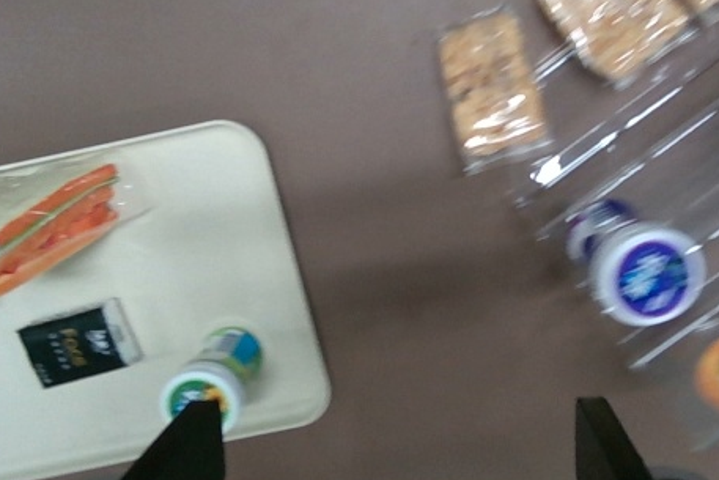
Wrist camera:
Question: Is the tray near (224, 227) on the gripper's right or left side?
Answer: Left

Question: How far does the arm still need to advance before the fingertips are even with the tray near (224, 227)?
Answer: About 33.0 cm

